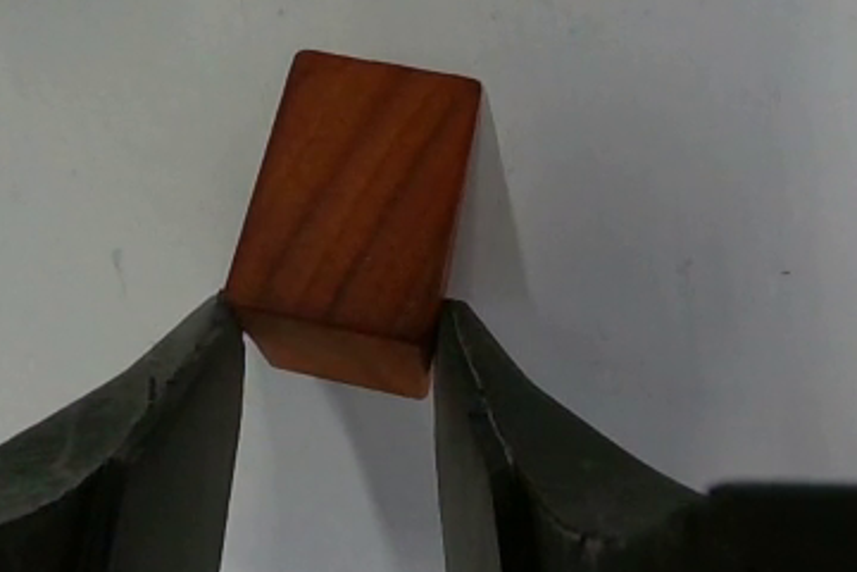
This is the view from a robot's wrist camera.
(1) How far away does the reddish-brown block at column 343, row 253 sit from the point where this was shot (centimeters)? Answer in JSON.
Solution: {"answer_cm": 13.5}
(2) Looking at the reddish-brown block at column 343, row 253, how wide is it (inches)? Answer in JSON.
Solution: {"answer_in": 1.2}
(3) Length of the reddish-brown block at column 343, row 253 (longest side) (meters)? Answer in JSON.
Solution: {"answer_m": 0.051}
